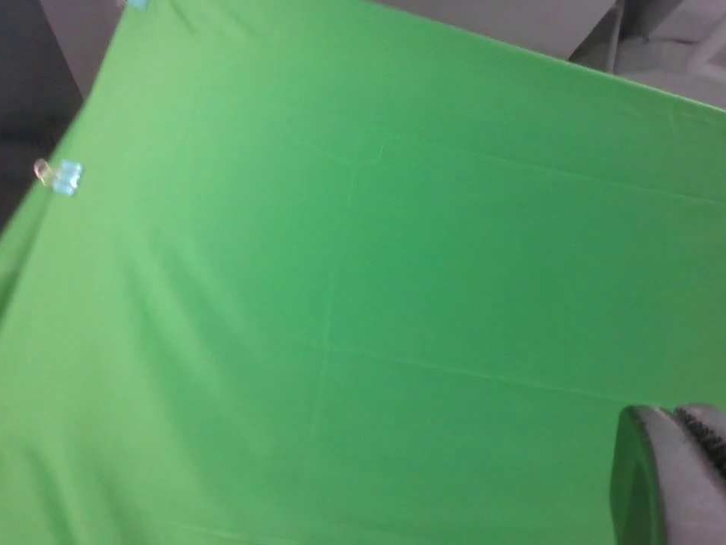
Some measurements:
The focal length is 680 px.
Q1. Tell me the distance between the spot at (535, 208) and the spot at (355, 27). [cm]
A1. 22.7

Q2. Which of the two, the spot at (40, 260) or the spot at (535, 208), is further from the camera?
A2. spot at (535, 208)

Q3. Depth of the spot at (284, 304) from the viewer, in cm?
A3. 54.9

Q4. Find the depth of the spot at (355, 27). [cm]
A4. 61.1

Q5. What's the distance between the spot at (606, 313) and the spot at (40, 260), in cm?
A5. 46.5

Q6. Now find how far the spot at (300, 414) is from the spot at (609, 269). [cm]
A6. 30.6

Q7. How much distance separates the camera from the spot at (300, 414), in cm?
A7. 52.9

